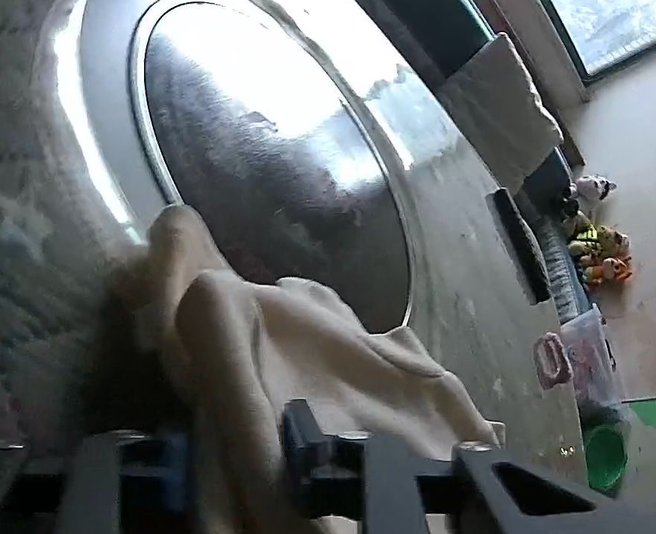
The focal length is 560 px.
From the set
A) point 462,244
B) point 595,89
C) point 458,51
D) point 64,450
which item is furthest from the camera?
point 595,89

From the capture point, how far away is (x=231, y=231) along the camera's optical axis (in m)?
0.240

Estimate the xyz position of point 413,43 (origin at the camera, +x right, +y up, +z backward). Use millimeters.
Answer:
(342, 832, -1967)

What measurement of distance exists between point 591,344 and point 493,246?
1.646m

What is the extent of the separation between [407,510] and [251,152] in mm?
228

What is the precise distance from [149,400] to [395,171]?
0.316m

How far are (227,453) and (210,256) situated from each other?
0.077 meters

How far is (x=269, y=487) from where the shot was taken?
12.9cm

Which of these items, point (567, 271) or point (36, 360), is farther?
point (567, 271)

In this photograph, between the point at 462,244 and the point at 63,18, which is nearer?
the point at 63,18

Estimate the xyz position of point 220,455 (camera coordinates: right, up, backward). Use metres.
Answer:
(-0.027, -0.049, -0.137)

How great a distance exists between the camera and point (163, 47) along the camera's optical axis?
0.830ft

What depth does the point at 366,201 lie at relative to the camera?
1.219 feet

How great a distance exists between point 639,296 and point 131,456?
8.579 feet

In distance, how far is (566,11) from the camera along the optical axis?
8.914ft

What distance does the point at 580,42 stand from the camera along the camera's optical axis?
2.856 meters

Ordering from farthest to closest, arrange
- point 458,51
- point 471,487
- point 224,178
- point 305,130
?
point 458,51 → point 305,130 → point 224,178 → point 471,487

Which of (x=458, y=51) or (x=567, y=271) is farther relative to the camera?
(x=567, y=271)

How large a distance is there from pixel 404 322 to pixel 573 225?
2.462m

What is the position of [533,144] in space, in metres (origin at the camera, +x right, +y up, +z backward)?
(0.873, 0.505, -2.188)

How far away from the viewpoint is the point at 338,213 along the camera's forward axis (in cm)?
33.1

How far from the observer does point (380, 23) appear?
1895 millimetres

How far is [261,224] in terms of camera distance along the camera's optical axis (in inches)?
10.29
